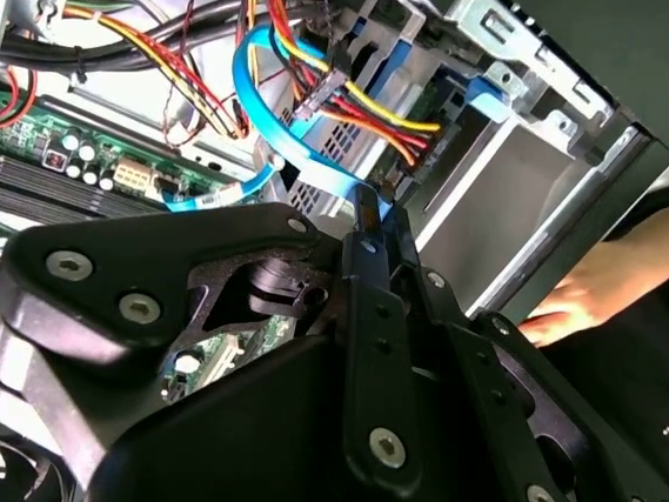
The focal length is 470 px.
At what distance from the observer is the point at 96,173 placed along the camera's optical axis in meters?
0.277

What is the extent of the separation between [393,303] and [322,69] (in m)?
0.080

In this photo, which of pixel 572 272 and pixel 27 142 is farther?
pixel 572 272

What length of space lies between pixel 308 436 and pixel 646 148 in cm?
17.9

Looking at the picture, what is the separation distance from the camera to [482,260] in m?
0.245

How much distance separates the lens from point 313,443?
69mm

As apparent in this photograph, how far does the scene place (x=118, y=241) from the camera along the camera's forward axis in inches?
3.18

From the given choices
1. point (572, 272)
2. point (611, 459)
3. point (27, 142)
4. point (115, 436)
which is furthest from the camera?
point (572, 272)

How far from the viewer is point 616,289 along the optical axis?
1.446 feet

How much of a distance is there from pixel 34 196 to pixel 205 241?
0.791 ft

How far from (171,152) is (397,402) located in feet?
0.865

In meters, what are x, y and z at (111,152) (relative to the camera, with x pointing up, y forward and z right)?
(0.059, 0.278, -0.133)

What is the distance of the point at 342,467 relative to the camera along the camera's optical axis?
0.061m

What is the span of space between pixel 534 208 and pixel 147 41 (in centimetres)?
19.2

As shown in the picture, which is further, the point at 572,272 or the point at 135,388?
the point at 572,272

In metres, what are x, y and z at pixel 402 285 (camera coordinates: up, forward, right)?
(-0.009, 0.129, 0.019)

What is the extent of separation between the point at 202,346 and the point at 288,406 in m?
0.334

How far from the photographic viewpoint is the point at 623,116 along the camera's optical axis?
0.172 meters

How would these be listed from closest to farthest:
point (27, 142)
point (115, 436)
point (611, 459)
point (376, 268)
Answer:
1. point (115, 436)
2. point (611, 459)
3. point (376, 268)
4. point (27, 142)

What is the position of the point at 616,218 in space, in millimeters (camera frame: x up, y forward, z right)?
(14, 194, 120)

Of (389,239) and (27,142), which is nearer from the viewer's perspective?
(389,239)

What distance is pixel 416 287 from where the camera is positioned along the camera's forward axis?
0.399 ft

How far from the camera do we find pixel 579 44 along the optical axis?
145 millimetres
